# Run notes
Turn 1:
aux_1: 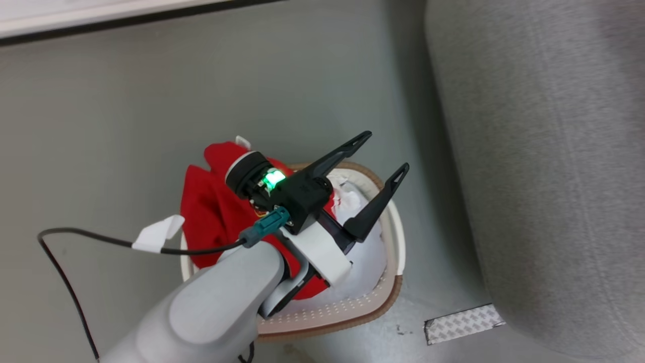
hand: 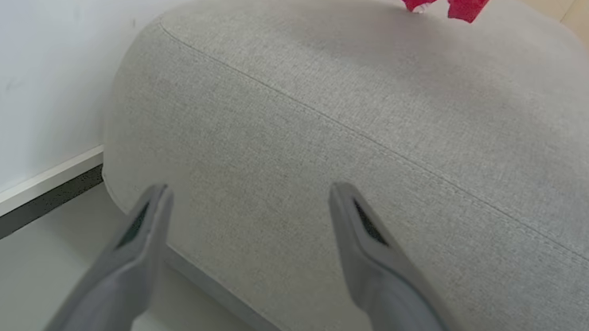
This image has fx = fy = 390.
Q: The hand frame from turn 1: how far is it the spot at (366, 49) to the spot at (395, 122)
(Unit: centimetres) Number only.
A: 9.3
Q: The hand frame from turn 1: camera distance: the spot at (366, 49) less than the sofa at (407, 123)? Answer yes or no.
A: No
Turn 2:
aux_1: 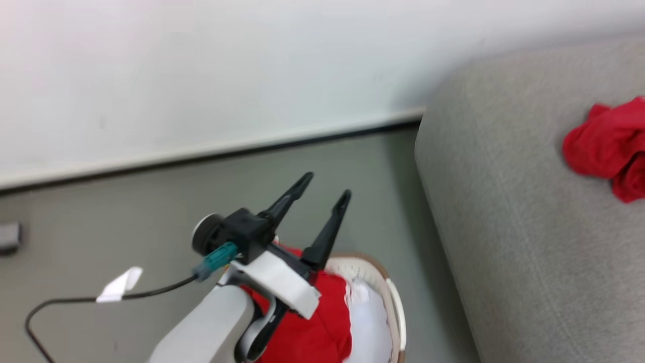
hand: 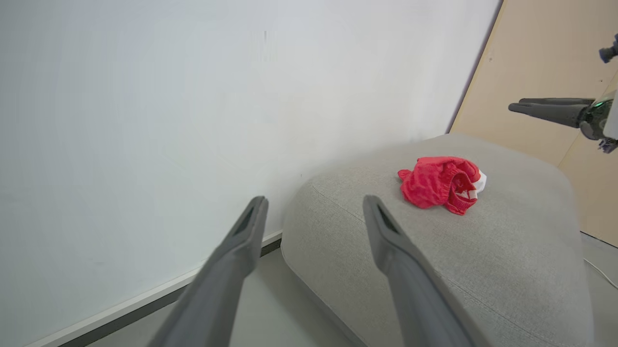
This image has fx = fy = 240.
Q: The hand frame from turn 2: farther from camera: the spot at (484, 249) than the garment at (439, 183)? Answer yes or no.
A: No
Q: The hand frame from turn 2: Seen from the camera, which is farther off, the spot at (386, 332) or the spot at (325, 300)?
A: spot at (325, 300)
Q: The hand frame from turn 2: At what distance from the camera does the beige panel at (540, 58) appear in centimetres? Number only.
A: 94.4
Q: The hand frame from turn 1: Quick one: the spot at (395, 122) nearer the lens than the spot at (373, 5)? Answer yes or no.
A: Yes
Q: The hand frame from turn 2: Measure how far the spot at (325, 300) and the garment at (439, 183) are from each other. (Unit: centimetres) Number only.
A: 33.6
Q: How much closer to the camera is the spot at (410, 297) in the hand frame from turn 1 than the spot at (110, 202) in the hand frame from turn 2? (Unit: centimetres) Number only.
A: 29.9
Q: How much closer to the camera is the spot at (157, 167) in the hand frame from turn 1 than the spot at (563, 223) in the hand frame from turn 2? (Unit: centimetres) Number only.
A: 7.7
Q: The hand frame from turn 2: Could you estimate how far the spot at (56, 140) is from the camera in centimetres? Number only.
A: 29.3
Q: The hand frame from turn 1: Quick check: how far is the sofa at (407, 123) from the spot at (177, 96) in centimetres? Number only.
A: 19.8
